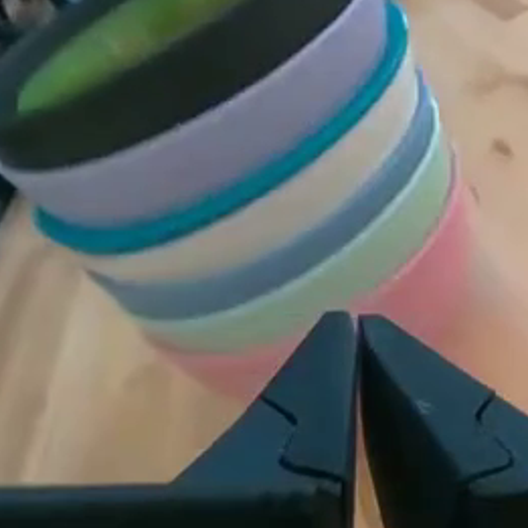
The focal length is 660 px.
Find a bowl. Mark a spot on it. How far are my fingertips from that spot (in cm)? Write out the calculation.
Where the fingertips would meet: pixel (372, 341), depth ≈ 10.9 cm
Bowl: pixel (181, 166), depth ≈ 17.7 cm
Ahead = object depth - fingertip depth = 17.7 - 10.9 = 6.8 cm
Right of the fingertips ≈ -4.5 cm
Down from the fingertips ≈ -3.5 cm
Straight-line distance = √(ahead² + right² + down²) = √(6.8² + (-4.5)² + (-3.5)²) = 8.9 cm
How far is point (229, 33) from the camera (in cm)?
16.8
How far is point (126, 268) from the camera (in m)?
0.20
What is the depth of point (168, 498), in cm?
3.5
